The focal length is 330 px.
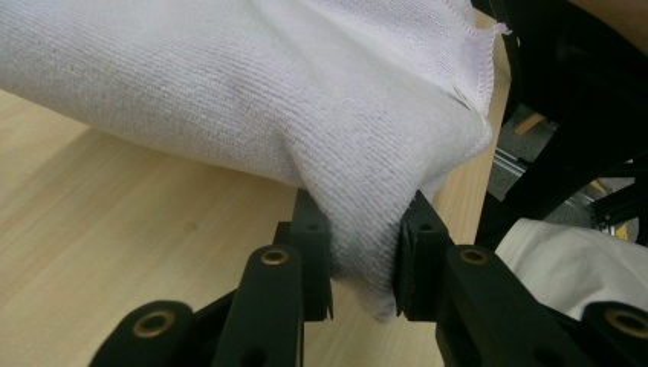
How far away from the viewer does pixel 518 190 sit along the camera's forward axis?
1.546ft

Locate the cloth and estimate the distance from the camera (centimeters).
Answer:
[306,115], 8.7 centimeters

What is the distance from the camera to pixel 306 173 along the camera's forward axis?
0.290ft

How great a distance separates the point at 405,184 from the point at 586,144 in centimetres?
41.6

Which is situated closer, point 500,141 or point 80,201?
point 80,201

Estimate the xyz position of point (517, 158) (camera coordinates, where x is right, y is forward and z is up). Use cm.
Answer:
(82.4, 140.8, 10.9)

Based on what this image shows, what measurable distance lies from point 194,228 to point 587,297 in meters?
0.283

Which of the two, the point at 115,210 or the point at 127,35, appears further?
the point at 115,210

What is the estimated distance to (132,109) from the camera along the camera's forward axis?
9.2 centimetres

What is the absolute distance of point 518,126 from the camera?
1494 mm

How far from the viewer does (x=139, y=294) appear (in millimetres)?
154

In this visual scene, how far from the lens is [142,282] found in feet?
0.513

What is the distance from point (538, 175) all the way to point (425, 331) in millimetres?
364

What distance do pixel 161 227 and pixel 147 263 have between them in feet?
0.065

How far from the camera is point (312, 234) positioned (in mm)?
78

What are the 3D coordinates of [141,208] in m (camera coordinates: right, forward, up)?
(-0.096, 0.173, -0.013)

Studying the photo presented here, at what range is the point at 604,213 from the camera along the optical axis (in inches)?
52.29

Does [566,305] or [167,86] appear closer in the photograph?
[167,86]
